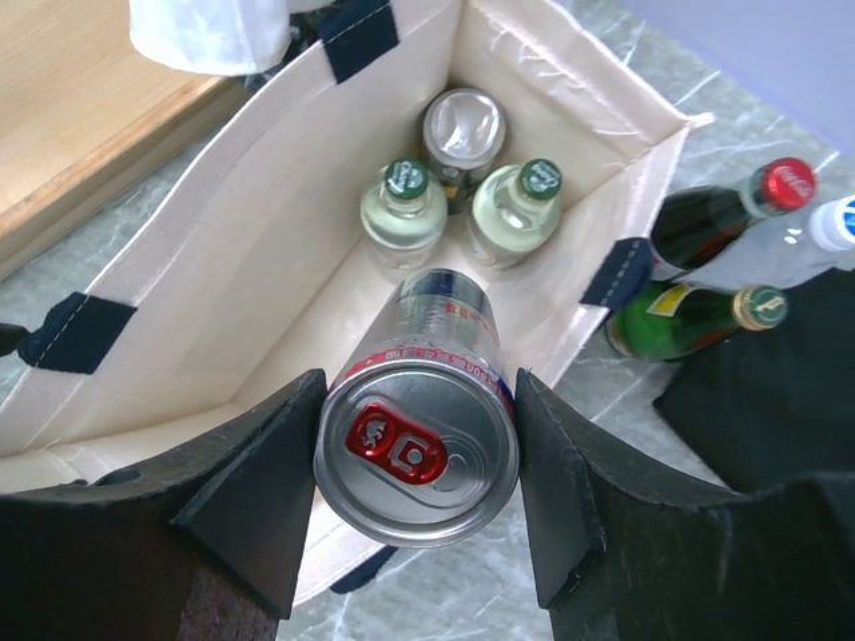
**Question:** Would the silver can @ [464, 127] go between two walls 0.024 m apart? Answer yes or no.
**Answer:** no

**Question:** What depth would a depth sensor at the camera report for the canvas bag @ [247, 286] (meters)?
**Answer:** 0.35

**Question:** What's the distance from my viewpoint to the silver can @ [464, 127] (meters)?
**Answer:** 0.35

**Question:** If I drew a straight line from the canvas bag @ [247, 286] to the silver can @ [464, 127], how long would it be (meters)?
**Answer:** 0.18

